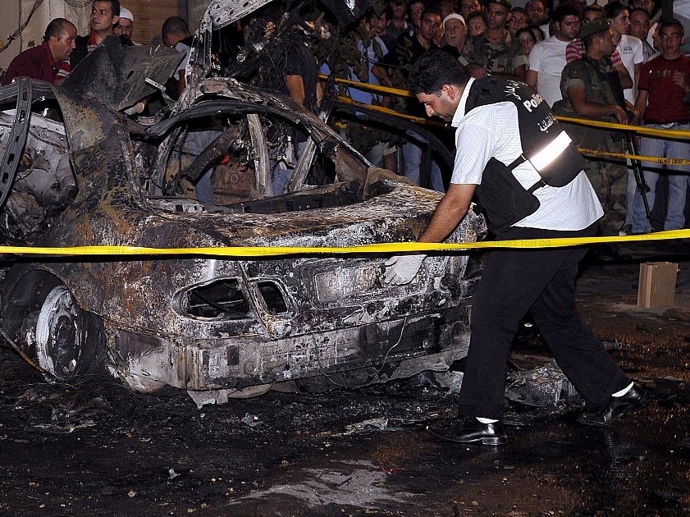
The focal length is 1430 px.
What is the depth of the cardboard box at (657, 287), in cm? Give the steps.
Edge pixels: (657, 261), (657, 308)
Physical span ≈ 31.8 cm
Apparent span = 308 − 261 = 47 px
Distance from the camera = focal length × physical span / apparent span = 1430 × 31.8 / 47 = 967.5 cm
